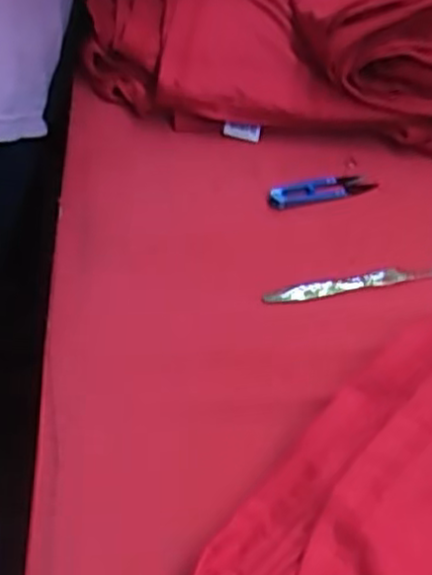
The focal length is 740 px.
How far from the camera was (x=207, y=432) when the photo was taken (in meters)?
0.47

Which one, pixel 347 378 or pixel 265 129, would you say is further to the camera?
pixel 265 129

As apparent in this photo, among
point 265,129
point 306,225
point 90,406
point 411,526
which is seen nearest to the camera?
point 411,526

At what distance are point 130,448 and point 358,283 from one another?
0.754ft

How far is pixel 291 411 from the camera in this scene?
47.8 centimetres

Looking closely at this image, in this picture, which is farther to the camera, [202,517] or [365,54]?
[365,54]

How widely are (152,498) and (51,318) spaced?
0.16 metres

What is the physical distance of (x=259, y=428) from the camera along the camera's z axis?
46.9cm

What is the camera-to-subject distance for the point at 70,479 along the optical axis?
437 mm

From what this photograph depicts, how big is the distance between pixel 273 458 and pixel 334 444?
3.9 centimetres

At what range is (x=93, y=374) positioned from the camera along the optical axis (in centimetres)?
49.0

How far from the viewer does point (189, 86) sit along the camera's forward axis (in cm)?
68.4

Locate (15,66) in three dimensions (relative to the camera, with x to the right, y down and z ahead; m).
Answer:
(-0.178, -0.194, 0.685)

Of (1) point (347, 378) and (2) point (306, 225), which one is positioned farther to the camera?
(2) point (306, 225)

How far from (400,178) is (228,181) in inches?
6.21

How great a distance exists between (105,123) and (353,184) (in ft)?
0.76

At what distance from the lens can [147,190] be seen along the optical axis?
0.64m

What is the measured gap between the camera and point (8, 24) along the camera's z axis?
670 millimetres

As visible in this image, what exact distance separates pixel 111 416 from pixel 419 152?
0.40m

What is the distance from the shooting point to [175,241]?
1.968ft

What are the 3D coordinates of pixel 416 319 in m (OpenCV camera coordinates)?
(0.144, 0.023, 0.531)

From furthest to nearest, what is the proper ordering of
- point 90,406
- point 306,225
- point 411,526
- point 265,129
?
point 265,129 → point 306,225 → point 90,406 → point 411,526

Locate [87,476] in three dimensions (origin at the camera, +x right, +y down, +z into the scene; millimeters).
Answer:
(-78, 114, 439)
